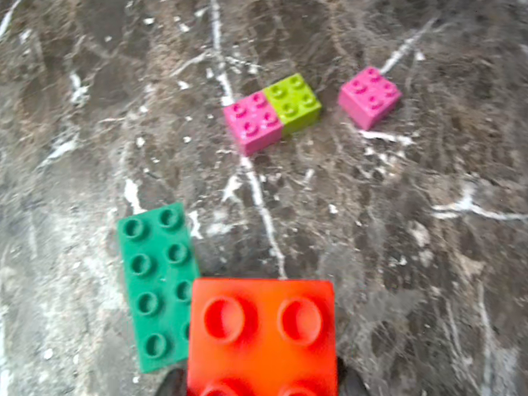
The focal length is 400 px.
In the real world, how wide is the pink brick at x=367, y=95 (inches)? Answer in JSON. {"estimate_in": 1.4}
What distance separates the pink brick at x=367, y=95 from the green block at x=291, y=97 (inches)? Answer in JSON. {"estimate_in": 2.2}
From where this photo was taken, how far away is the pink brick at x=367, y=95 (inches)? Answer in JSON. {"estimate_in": 11.6}
